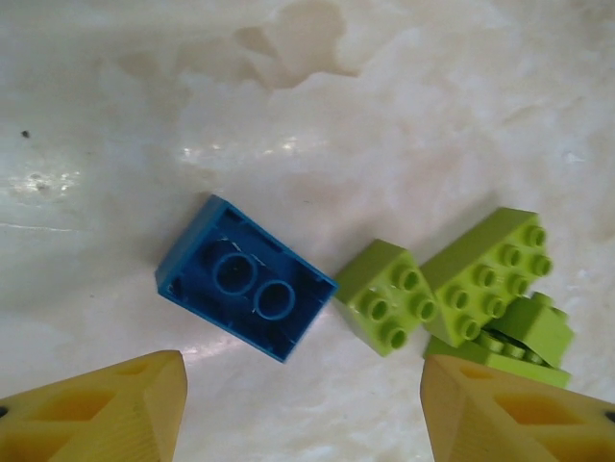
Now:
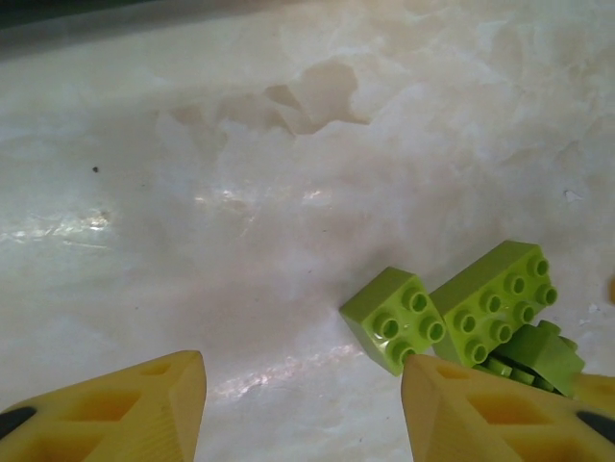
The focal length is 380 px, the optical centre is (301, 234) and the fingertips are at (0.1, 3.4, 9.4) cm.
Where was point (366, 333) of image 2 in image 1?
[352, 313]
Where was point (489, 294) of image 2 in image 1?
[483, 267]
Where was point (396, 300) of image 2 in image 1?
[385, 278]
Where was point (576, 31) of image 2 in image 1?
out of view
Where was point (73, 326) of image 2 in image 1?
[17, 319]
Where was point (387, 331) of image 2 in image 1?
[376, 312]
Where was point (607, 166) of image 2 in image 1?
[610, 124]
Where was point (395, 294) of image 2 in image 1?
[384, 271]
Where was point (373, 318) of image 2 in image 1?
[360, 298]
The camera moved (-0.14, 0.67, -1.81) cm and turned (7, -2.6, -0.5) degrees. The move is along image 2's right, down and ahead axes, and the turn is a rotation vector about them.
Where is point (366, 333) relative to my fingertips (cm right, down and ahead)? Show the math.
In image 1: (352, 313)
Lens distortion: small
Without the rotation = (352, 313) rotated by (-7, 2.6, 0.5) degrees = (371, 364)
Parallax in y = 364 - 333 = 31 px
Pixels from centre = 364 - 234 = 130 px
Depth = (focal length * move down - pixels from centre * move ahead) / parallax = (380 * 0.67 - 130 * (-1.81)) / 31 = (254.6 - (-235.3)) / 31 = 489.9 / 31 = 15.8 cm
Right of the camera = (x - centre x) * depth / focal length = (366 - 301) * 15.8 / 380 = 2.7 cm
Down from the camera = (y - centre y) * depth / focal length = (333 - 234) * 15.8 / 380 = 4.1 cm
Offset = (right, down, depth) - fingertips = (2.7, 4.1, 15.8) - (0.1, 3.4, 9.4) = (2.6, 0.7, 6.4) cm
If I closed now, would that point be between the fingertips? no
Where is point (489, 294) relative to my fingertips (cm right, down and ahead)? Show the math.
In image 1: (483, 267)
Lens distortion: small
Without the rotation = (483, 267) rotated by (-7, 2.6, 0.5) degrees = (508, 318)
Parallax in y = 318 - 294 = 24 px
Pixels from centre = 318 - 234 = 84 px
Depth = (focal length * move down - pixels from centre * move ahead) / parallax = (380 * 0.67 - 84 * (-1.81)) / 24 = (254.6 - (-152.04)) / 24 = 406.64 / 24 = 16.9 cm
Right of the camera = (x - centre x) * depth / focal length = (489 - 301) * 16.9 / 380 = 8.4 cm
Down from the camera = (y - centre y) * depth / focal length = (294 - 234) * 16.9 / 380 = 2.7 cm
Offset = (right, down, depth) - fingertips = (8.4, 2.7, 16.9) - (0.1, 3.4, 9.4) = (8.3, -0.7, 7.5) cm
If I closed now, would that point be between the fingertips? no
